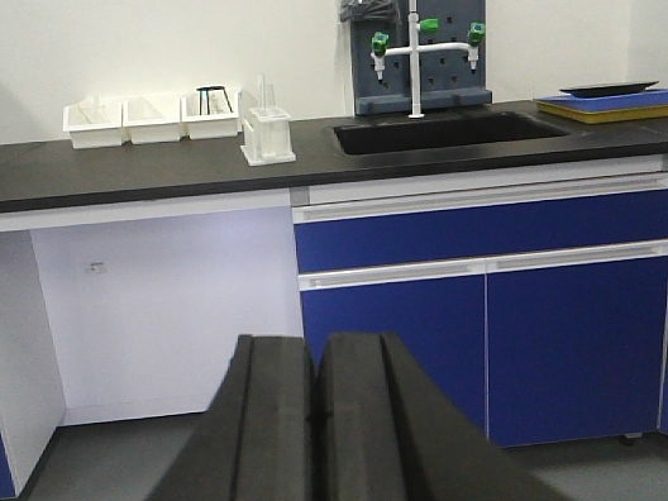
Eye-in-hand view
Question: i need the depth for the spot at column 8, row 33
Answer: 1.74 metres

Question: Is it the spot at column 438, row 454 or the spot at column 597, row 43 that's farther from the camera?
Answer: the spot at column 597, row 43

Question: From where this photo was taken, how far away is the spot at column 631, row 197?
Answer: 1.27 metres

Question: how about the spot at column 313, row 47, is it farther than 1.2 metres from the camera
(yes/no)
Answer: yes

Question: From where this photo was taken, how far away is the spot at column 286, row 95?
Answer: 1.86 metres

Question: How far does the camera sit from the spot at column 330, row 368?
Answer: 0.10 metres

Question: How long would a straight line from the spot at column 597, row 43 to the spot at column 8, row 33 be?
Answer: 1.73 metres

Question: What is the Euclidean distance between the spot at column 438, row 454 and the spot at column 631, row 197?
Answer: 1.33 metres

